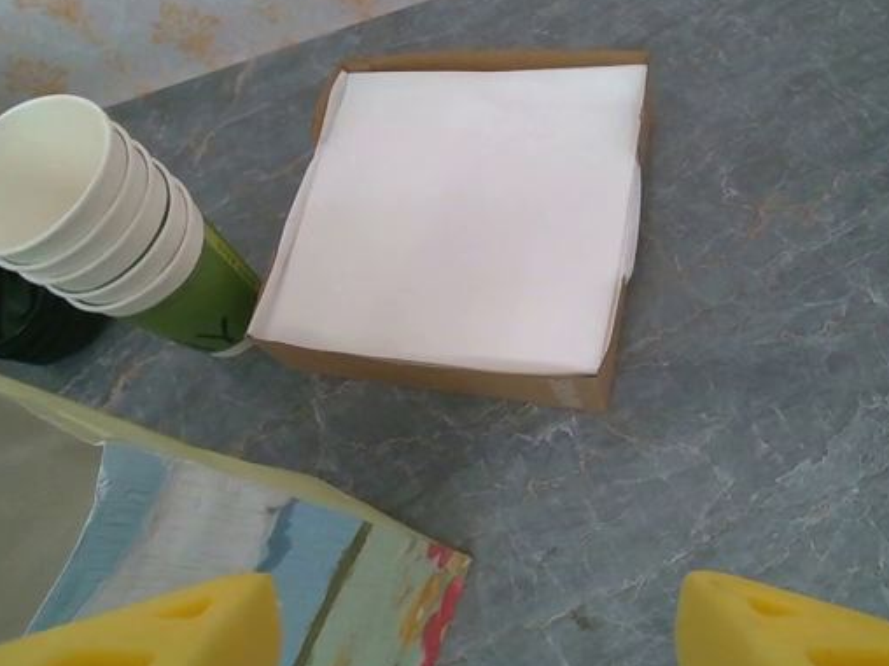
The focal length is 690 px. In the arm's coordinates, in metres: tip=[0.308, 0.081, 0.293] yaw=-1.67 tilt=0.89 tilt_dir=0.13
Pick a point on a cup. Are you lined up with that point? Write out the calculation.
Cup: pixel (37, 180)
Going straight down, the gripper lands at: (628, 630)
Gap right in the picture ~ -0.263 m
Gap up in the picture ~ 0.209 m
Picture right, in the arm's axes = (cos(yaw), sin(yaw)) = (cos(-1.67), sin(-1.67)) = (-0.099, -0.995)
Picture up, in the arm's axes = (-sin(yaw), cos(yaw)) = (0.995, -0.099)
Move = gap right * picture right + gap up * picture up = -0.263 * (-0.099, -0.995) + 0.209 * (0.995, -0.099) = (0.234, 0.241) m
Target = tip + move = (0.308, 0.081) + (0.234, 0.241) = (0.542, 0.322) m
Distance to move = sqrt(0.234**2 + 0.241**2) = 0.336 m
Lined up (within 0.02 m)? 0.336 >= 0.02, so no
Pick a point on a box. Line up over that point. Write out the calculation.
Box: pixel (569, 390)
Going straight down, the gripper lands at: (628, 630)
Gap right in the picture ~ -0.018 m
Gap up in the picture ~ 0.117 m
Picture right, in the arm's axes = (cos(yaw), sin(yaw)) = (cos(-1.67), sin(-1.67)) = (-0.099, -0.995)
Picture up, in the arm's axes = (-sin(yaw), cos(yaw)) = (0.995, -0.099)
Move = gap right * picture right + gap up * picture up = -0.018 * (-0.099, -0.995) + 0.117 * (0.995, -0.099) = (0.118, 0.006) m
Target = tip + move = (0.308, 0.081) + (0.118, 0.006) = (0.426, 0.087) m
Distance to move = sqrt(0.118**2 + 0.006**2) = 0.118 m
Lined up before the move (within 0.02 m)? 0.118 >= 0.02, so no
